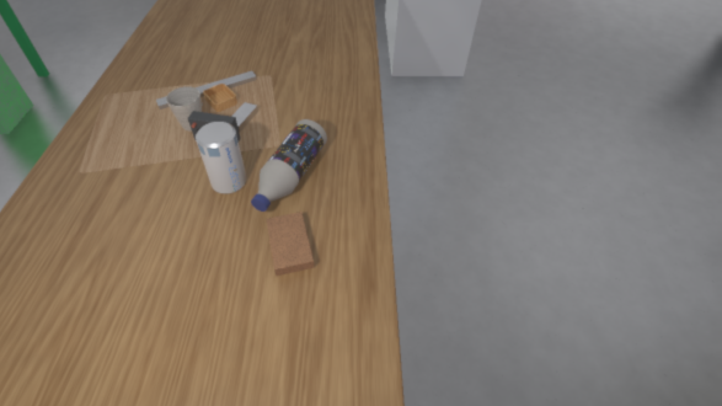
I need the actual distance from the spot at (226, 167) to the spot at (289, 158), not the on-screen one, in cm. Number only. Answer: 10.9
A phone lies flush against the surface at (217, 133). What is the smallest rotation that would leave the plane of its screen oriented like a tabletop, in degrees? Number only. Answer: 0
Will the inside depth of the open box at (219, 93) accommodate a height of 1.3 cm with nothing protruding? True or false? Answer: true
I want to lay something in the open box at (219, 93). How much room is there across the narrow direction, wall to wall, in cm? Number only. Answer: 4.9
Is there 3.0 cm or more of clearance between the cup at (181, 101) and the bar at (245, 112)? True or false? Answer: true
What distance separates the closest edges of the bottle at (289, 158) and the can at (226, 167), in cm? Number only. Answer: 3.4
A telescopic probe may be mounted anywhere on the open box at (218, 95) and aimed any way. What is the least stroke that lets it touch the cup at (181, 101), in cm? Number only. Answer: 3.5
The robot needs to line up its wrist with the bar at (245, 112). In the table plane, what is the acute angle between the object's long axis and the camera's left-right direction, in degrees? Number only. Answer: 69
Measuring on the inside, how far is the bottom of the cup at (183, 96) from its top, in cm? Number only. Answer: 6.7
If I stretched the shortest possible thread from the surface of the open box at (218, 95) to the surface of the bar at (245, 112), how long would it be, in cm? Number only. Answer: 2.8
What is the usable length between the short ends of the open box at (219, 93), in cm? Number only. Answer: 6.4
